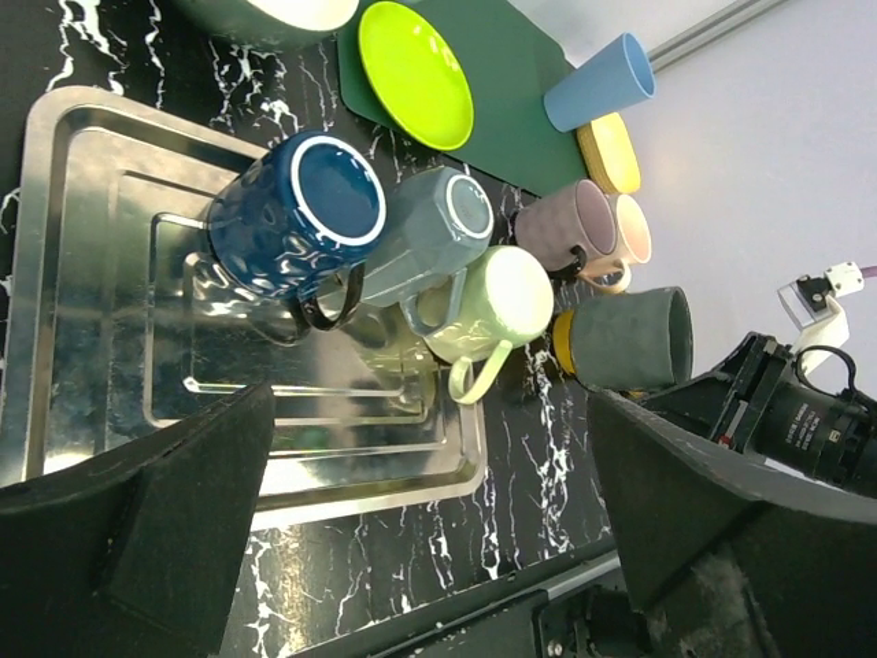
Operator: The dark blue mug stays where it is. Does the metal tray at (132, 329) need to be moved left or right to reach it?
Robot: Right.
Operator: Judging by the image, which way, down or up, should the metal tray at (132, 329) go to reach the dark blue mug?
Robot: Up.
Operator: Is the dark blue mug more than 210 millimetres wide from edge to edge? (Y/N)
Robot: N.
